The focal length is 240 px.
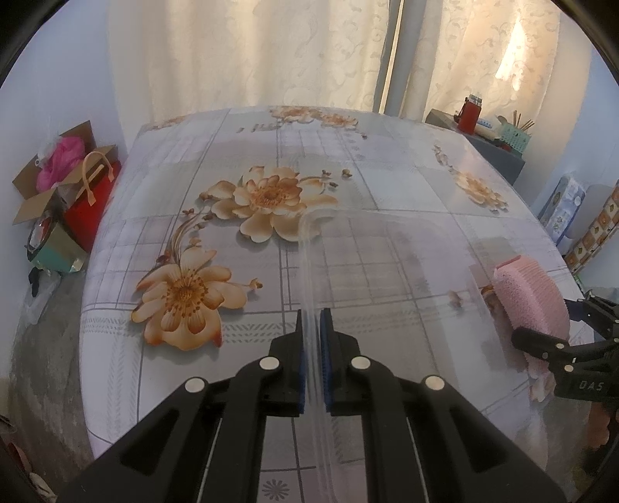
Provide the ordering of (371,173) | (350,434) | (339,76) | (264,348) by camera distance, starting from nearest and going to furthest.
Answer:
(350,434) < (264,348) < (371,173) < (339,76)

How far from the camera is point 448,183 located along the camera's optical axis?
26.7cm

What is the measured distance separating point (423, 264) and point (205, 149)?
295mm

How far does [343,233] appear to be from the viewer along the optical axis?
0.192 meters

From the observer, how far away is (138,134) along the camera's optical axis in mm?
337

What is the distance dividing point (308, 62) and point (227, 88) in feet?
1.104

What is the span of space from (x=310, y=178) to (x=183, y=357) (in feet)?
0.662

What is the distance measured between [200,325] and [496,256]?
0.900 ft

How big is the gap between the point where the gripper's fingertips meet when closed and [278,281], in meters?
0.041

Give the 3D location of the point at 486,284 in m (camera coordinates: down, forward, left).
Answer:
(0.021, 0.170, -0.159)

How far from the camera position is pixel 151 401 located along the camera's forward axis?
0.098 meters

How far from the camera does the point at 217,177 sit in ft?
0.758

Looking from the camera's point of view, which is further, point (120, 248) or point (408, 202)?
point (408, 202)

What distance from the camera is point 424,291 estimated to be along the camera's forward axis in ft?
0.533

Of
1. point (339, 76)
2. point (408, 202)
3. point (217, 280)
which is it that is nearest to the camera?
point (217, 280)

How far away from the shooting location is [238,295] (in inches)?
5.87

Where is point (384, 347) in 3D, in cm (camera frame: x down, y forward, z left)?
(5.3, 13.5, -4.6)

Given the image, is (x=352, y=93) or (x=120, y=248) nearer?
(x=120, y=248)

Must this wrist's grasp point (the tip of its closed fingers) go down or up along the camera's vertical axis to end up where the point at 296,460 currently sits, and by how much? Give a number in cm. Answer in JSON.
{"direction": "down", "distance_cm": 6.7}

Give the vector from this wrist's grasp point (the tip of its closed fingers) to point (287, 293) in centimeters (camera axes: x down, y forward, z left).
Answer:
(-1.4, 2.4, 1.4)

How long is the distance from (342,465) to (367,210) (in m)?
0.201

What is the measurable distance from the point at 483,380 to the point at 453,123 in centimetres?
107.7

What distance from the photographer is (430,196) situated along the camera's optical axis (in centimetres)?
24.2

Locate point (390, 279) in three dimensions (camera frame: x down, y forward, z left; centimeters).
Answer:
(1.3, 16.7, -5.9)

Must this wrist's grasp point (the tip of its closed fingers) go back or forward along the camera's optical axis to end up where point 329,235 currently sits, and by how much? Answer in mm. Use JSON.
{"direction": "forward", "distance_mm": 59}

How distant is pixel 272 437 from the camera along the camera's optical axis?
0.098 meters

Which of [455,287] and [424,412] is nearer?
[424,412]
